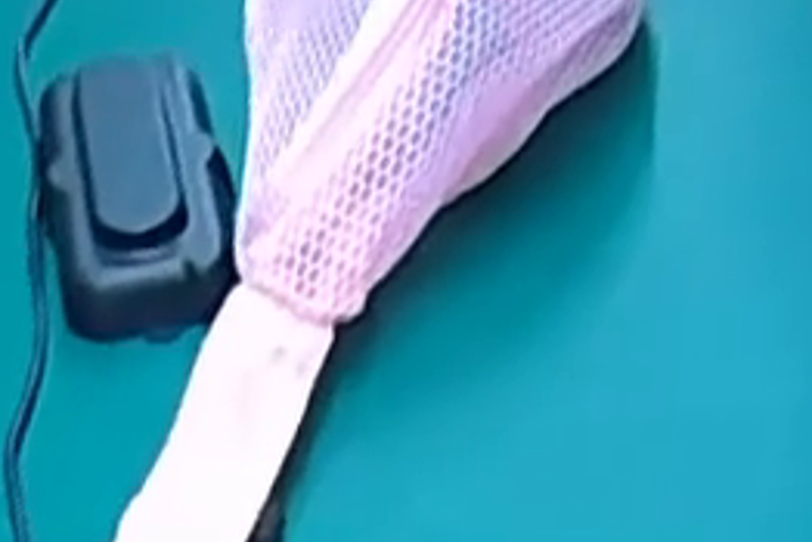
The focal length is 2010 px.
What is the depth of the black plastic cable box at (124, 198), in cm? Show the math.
Endpoints: (133, 55), (133, 339)
Real size ≈ 8.2 cm
Size in the image = 339 - 55 = 284 px
Depth = focal length · real size / size in the image = 2010 · 8.2 / 284 = 58.0 cm
